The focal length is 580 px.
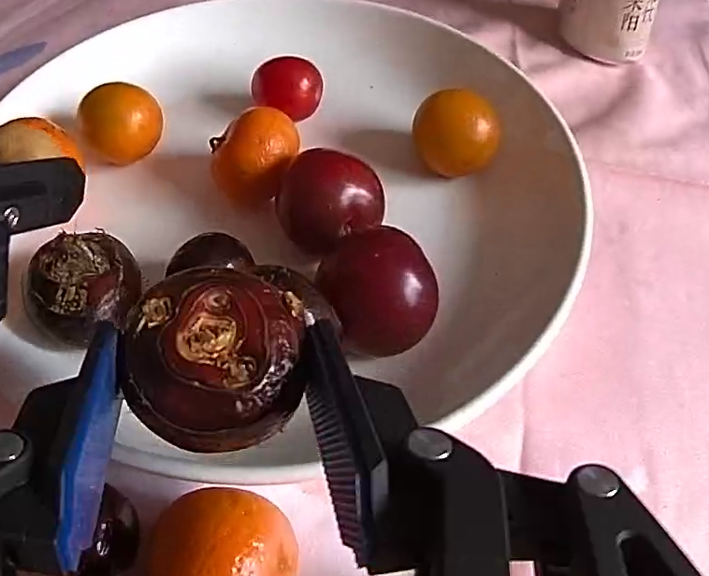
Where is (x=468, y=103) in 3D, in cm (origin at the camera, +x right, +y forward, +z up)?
(4.8, 22.1, 7.1)

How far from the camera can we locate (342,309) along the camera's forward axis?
0.174m

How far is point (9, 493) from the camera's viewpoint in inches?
2.60

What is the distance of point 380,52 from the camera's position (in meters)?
0.280

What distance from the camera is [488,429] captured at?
7.17 inches

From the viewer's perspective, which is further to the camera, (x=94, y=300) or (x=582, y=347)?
(x=582, y=347)

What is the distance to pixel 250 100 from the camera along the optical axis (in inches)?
10.61

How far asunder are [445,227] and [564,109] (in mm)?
115

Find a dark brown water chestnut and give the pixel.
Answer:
(213,372)

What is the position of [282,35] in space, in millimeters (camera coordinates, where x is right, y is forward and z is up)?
(-35, 284, 134)

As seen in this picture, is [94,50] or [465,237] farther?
[94,50]

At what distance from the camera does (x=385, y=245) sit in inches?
6.74

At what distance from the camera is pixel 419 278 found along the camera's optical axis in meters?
0.171

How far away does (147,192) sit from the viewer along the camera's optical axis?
0.230 meters

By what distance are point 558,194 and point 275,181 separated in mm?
108

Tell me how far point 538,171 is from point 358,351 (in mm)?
105

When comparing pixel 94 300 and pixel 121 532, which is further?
pixel 94 300

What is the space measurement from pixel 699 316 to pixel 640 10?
0.190 m
